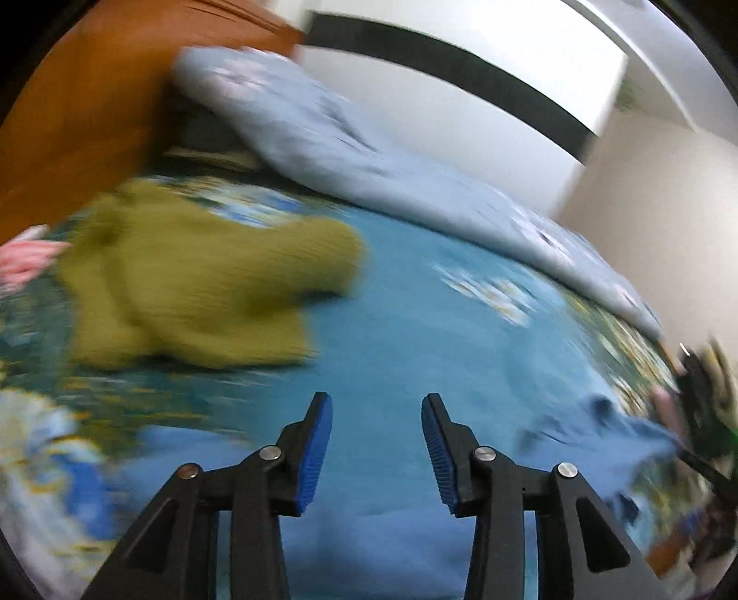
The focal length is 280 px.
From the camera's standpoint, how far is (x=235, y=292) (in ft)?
0.705

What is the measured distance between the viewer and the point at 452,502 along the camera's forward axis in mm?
66

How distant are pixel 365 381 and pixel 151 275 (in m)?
0.255

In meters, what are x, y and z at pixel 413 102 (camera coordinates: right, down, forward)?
(0.241, -1.358, 1.330)

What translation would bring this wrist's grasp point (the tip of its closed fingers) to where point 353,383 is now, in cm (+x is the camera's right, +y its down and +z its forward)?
(-1.8, 1.8, 12.4)

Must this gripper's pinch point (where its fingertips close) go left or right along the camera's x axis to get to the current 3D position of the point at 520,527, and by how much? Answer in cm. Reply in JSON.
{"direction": "right", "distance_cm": 3.4}

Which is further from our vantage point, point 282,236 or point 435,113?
point 435,113

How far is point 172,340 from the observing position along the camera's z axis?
7.27 inches

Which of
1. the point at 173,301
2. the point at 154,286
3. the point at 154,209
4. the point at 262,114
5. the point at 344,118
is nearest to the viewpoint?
the point at 173,301

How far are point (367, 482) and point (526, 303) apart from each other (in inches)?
18.53

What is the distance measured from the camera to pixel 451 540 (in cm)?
16.7

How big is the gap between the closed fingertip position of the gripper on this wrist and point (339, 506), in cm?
10.4

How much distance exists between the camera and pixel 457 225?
0.608 meters

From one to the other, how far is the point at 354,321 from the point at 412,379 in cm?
9.2

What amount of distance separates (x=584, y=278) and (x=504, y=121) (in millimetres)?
1376

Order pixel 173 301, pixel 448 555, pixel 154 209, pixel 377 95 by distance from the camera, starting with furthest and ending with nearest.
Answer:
pixel 377 95
pixel 154 209
pixel 173 301
pixel 448 555

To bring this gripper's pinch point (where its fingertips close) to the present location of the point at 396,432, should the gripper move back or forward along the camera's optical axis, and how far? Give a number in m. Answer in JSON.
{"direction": "forward", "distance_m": 0.101}

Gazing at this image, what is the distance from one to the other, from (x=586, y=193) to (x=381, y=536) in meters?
3.906

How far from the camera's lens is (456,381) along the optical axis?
0.299m

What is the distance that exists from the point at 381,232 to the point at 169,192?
0.392m

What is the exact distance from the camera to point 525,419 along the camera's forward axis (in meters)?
0.286

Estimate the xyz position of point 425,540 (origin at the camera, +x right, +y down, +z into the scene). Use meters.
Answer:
(0.038, 0.161, 0.164)

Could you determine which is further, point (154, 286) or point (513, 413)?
point (513, 413)

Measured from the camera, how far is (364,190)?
55.9 cm

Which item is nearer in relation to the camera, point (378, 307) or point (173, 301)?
point (173, 301)

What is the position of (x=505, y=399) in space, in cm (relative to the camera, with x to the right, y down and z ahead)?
(15.4, 8.8, 30.0)

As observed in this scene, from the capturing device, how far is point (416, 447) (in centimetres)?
22.5
